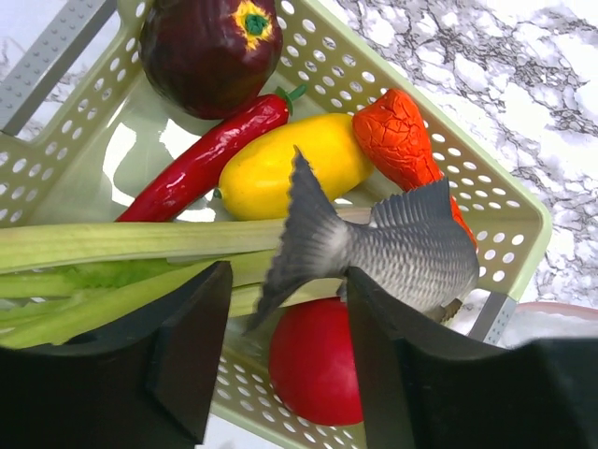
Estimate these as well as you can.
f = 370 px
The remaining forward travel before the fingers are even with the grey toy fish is 1.9 centimetres.
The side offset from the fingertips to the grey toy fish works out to 5.7 centimetres to the right.
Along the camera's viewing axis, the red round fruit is 21.3 centimetres out.
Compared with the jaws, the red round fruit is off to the right.
